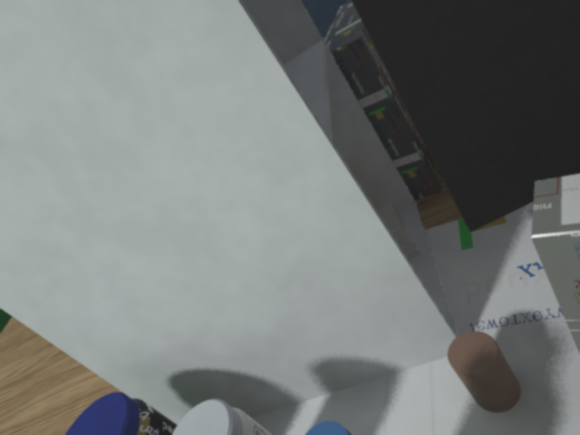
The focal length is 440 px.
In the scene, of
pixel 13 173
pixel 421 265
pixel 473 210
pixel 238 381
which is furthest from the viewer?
pixel 421 265

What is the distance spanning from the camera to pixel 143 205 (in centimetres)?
30.3

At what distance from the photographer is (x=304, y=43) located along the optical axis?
44.7 centimetres

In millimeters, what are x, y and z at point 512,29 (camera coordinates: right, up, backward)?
(141, 119, -280)

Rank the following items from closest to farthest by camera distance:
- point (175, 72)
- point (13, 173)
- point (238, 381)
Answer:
1. point (175, 72)
2. point (13, 173)
3. point (238, 381)

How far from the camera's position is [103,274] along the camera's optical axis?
34.5 cm

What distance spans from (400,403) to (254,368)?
13.3 cm

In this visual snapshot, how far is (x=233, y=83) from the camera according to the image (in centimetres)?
25.0

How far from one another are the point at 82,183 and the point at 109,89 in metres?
0.074

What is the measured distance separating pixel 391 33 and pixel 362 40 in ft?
0.592

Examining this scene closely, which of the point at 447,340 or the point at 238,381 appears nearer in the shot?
the point at 447,340

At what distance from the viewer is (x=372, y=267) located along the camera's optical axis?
32.9 cm

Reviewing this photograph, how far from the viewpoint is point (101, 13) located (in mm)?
230

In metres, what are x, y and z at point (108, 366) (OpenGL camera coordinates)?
(-0.172, -0.141, -0.419)

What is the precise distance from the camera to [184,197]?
298 millimetres

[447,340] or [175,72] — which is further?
[447,340]

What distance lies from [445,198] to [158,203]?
0.367 meters

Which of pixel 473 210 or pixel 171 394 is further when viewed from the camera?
pixel 171 394

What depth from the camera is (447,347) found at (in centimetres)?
38.0

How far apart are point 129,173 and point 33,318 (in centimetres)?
18.9

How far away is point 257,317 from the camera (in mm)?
368

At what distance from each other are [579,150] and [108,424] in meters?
0.413

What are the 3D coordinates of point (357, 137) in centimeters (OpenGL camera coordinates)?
(7.8, 9.2, -50.7)
